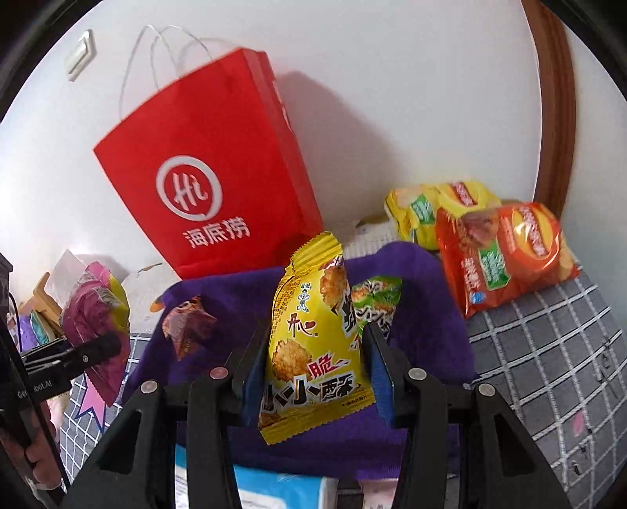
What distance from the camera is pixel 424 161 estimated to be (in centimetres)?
32.4

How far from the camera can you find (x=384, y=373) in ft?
0.25

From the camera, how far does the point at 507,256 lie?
0.613ft

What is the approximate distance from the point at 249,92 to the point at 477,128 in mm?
339

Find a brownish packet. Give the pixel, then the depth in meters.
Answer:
(187, 321), 0.222 meters

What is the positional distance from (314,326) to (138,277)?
0.54 meters

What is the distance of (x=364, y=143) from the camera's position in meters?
0.31

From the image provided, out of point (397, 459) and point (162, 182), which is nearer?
point (397, 459)

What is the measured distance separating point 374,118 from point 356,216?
158 millimetres

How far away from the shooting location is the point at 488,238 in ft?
0.64

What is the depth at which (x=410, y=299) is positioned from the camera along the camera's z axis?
21.6 centimetres

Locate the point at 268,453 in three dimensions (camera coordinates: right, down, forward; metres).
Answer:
(-0.043, 0.160, 0.157)

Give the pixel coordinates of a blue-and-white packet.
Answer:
[282,489]

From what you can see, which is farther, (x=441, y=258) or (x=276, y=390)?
(x=441, y=258)

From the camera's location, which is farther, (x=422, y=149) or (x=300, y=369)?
(x=422, y=149)

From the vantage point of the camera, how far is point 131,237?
40.7 cm

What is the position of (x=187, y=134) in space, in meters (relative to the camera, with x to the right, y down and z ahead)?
(-0.127, -0.127, 0.182)

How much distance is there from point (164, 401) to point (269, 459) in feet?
0.40

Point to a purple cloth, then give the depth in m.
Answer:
(423, 296), 0.204 m

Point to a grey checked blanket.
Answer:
(549, 344)

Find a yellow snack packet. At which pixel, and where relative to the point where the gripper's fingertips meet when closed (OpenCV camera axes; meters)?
[313,344], offset (-0.003, -0.007, -0.043)

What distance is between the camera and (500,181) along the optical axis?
33.2 cm

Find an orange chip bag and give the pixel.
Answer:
(506, 251)
